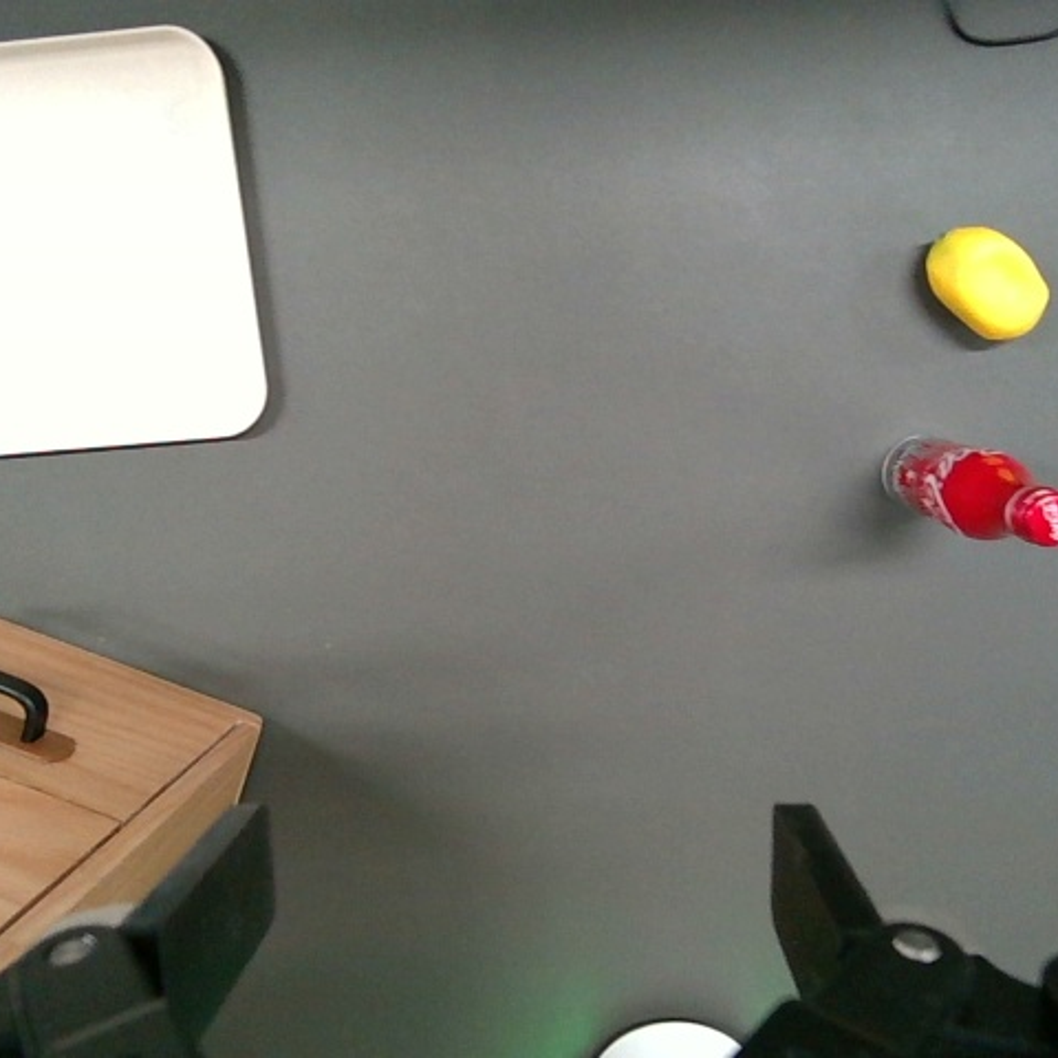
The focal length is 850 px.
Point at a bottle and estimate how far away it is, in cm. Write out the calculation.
Location: (975, 490)
Edges: (971, 537), (993, 449)
Size in the image = sqrt((993 - 971)^2 + (537 - 449)^2) = 91 px
Real size: about 5.2 cm
Depth = focal length * real size / size in the image = 850 * 5.2 / 91 = 48.6 cm
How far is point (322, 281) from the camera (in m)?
0.579
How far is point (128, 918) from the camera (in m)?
0.109
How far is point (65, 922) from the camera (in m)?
0.399
